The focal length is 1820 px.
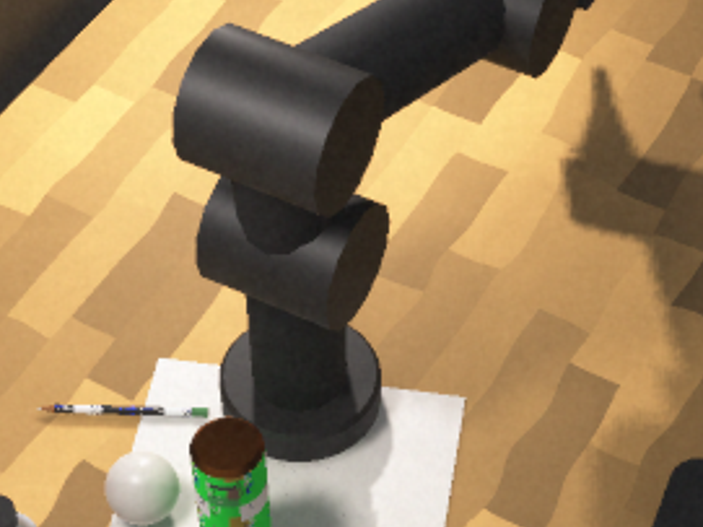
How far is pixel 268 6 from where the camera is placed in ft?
5.855

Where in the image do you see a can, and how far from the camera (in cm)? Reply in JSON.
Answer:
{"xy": [232, 494], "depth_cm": 128.2}

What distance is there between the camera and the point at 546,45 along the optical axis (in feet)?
4.578

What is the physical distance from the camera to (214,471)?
4.158ft

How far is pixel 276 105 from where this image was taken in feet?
3.848

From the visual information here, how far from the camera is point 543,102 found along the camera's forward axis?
5.567ft

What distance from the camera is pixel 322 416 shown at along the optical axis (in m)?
1.418

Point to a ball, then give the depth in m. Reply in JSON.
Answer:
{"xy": [141, 486], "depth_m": 1.356}

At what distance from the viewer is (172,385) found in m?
1.483
